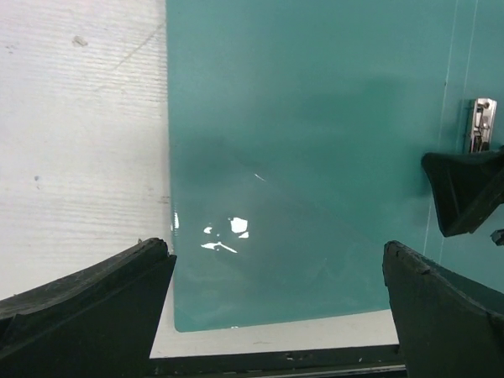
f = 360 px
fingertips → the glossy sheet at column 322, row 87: 18 centimetres
